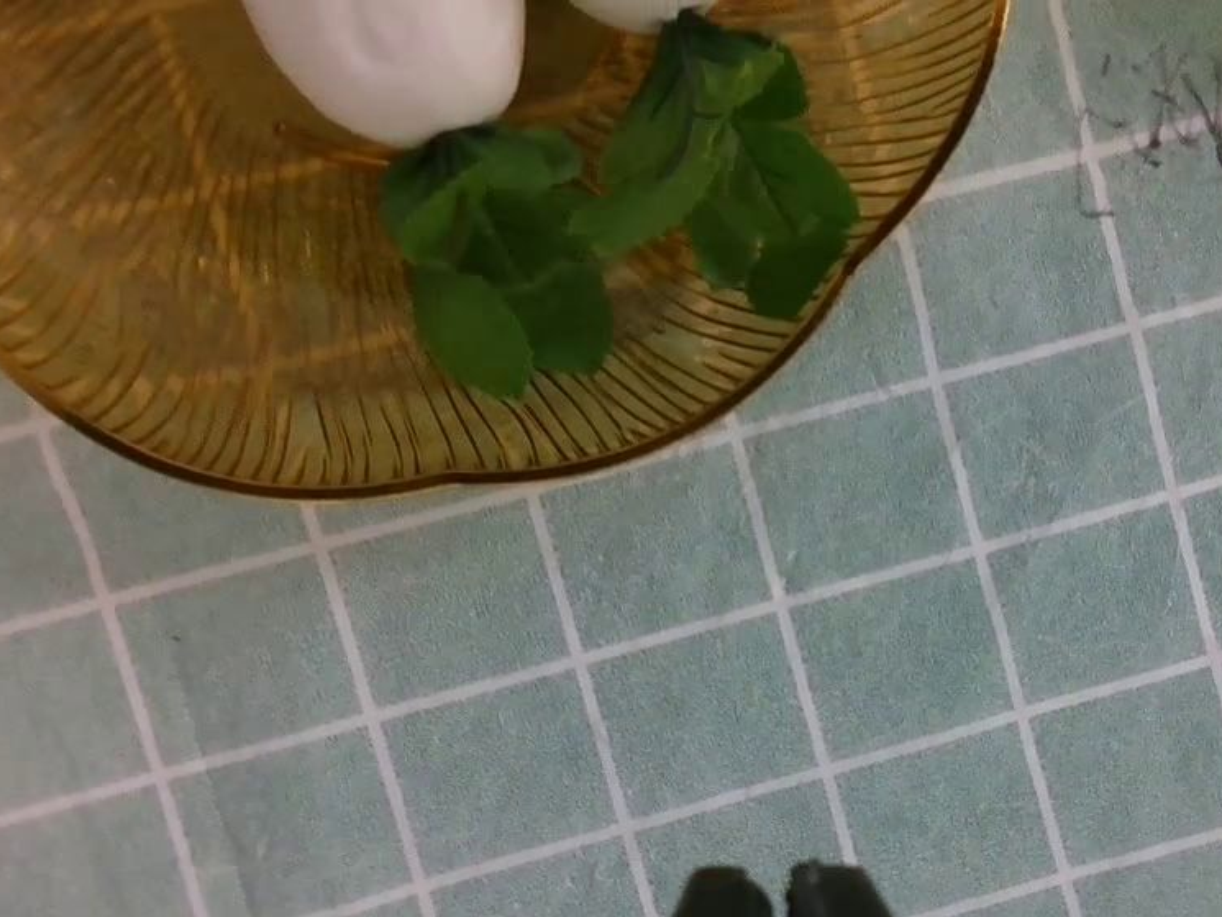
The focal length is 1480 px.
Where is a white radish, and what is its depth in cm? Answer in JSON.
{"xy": [397, 63], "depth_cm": 28.0}
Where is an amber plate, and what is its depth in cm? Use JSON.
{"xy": [63, 158], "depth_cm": 31.4}
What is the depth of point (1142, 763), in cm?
34.2
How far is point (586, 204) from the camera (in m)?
0.29
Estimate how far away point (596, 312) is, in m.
0.30
